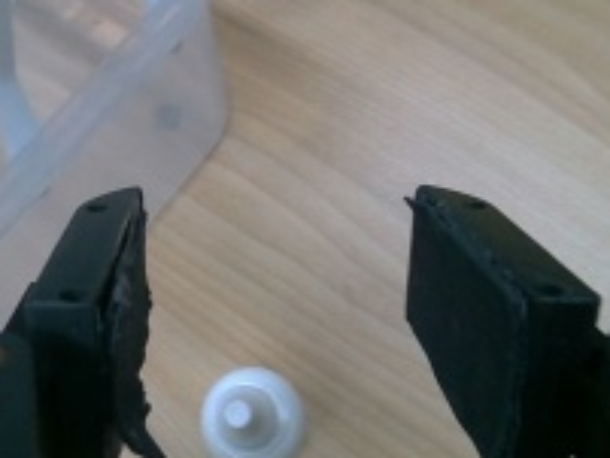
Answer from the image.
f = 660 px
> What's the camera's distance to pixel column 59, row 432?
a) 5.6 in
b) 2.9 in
b
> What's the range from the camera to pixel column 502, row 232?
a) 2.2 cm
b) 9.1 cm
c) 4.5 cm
b
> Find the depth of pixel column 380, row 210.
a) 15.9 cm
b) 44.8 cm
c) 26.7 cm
c
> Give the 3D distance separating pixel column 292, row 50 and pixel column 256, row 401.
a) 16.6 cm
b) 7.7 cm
a
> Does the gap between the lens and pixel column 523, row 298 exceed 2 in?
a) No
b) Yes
b
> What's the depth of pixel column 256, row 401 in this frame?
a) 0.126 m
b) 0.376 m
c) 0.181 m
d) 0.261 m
c
